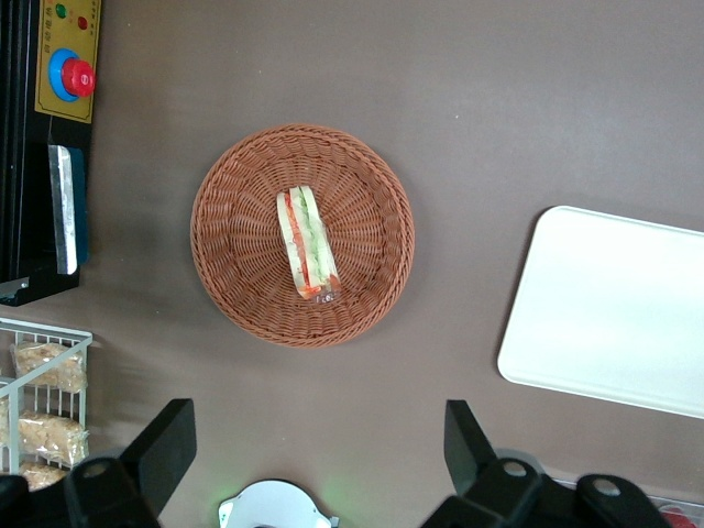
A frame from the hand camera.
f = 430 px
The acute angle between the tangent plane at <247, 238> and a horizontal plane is 1 deg.
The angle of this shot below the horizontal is 77 deg.
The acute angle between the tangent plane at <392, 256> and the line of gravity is 30 deg.
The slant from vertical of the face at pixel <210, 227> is 32 deg.
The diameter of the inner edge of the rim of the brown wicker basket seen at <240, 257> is 0.274 m.
